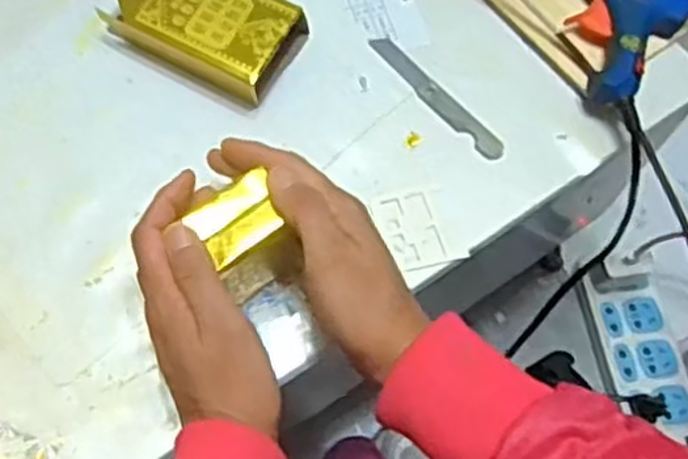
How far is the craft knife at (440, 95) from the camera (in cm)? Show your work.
Edge pixels: (372, 39), (501, 158)
True size parallel to the image plane ≈ 11.6 cm
Size in the image = √((501 - 372)² + (158 - 39)²) = 176 px
Focal length ≈ 860 px
Distance = focal length · true size / size in the image = 860 · 11.6 / 176 = 56.7 cm
